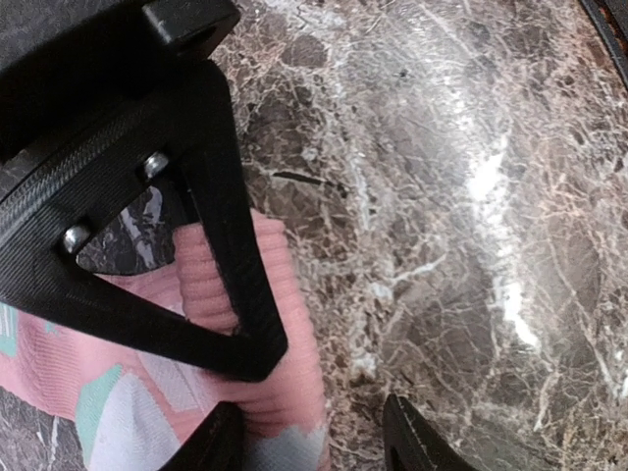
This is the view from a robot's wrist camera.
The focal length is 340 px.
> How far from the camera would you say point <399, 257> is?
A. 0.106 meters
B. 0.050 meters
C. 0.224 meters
A
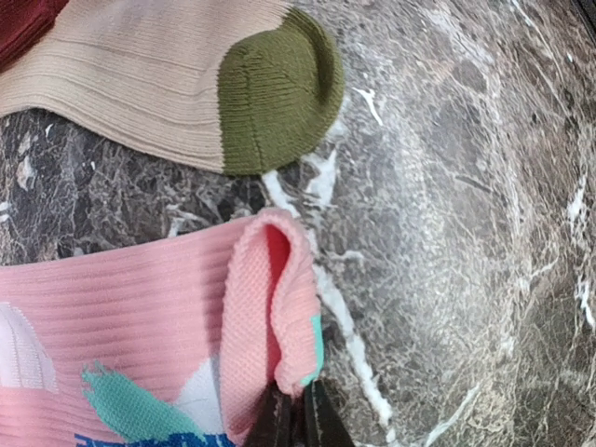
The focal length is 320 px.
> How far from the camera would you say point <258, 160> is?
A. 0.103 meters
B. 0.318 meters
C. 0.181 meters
A
